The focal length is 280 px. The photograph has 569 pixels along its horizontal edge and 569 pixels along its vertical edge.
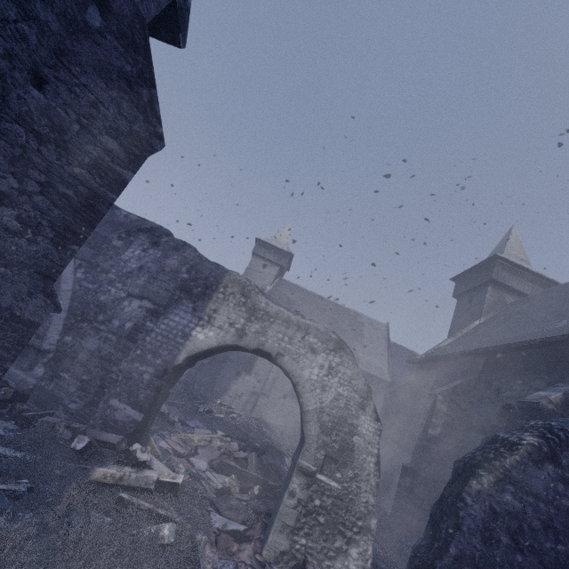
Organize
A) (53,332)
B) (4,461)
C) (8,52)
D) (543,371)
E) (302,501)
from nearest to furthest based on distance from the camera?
1. (8,52)
2. (4,461)
3. (302,501)
4. (53,332)
5. (543,371)

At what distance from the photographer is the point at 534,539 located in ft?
12.0

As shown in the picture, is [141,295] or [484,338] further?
[484,338]

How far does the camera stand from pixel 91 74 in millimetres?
3691

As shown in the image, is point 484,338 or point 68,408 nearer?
point 68,408

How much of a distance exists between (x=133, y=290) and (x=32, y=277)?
2.63 meters

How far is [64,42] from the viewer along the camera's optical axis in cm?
346

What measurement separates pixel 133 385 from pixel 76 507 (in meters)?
2.21

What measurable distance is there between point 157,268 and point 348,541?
6.15 metres

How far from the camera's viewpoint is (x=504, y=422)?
959 cm

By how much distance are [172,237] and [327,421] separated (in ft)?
17.1

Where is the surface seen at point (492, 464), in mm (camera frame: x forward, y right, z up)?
(3994, 2914, -2528)

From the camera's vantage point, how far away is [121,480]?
4.10 meters

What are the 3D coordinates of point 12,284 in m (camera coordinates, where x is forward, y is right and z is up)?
(3.37, -3.21, 0.01)

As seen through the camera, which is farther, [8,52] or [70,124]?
[70,124]

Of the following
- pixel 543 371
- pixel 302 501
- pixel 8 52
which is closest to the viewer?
pixel 8 52

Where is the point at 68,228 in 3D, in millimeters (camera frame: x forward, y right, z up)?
(3719, -2830, 726)

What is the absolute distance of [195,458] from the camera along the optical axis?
294 inches

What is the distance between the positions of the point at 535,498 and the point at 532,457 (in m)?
0.49

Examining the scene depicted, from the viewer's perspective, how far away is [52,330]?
578 centimetres

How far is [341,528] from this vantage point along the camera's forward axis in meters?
4.55

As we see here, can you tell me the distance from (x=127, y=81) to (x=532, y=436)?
25.4 feet

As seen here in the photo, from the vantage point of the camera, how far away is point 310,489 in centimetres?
475
